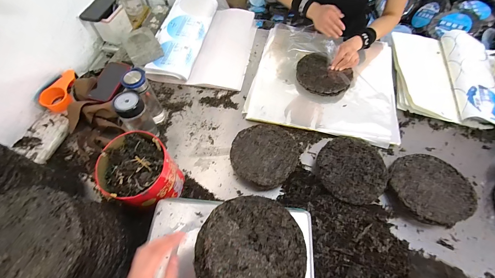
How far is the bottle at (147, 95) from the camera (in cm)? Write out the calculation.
Endpoints: (130, 69), (158, 124)
Actual span ≈ 19.7 cm
Span in pixels = √((158 - 130)² + (124 - 69)²) = 62 px
Focal length ≈ 230 px
Distance = focal length × actual span / span in pixels = 230 × 19.7 / 62 = 73.1 cm
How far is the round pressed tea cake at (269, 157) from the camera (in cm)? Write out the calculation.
Endpoints: (229, 154), (300, 154)
Actual span ≈ 21.8 cm
Span in pixels = 300 - 229 = 71 px
Distance = focal length × actual span / span in pixels = 230 × 21.8 / 71 = 70.6 cm
